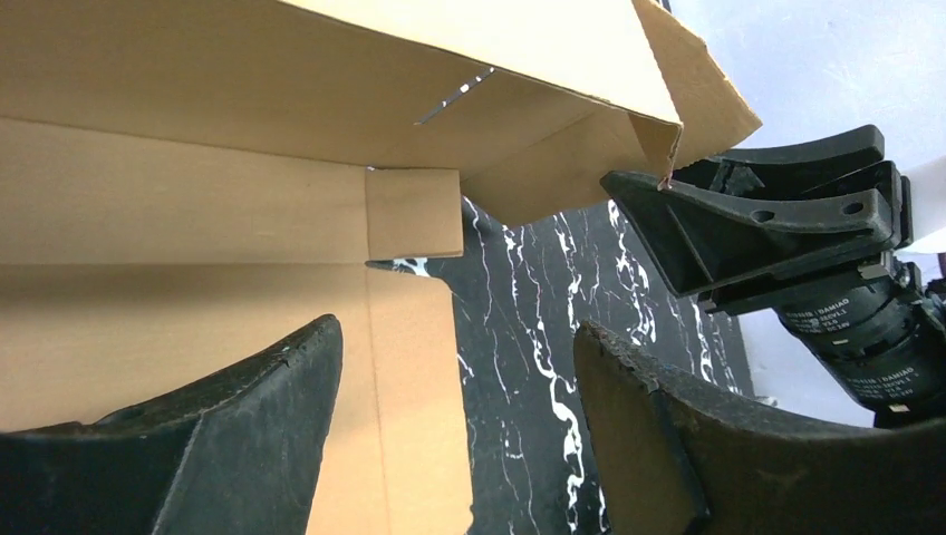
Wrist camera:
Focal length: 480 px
Measured left/right from the fingertips, the box at (251, 139) sits 10 centimetres to the left.
In camera coordinates, the box at (251, 139) has a depth of 24 centimetres.
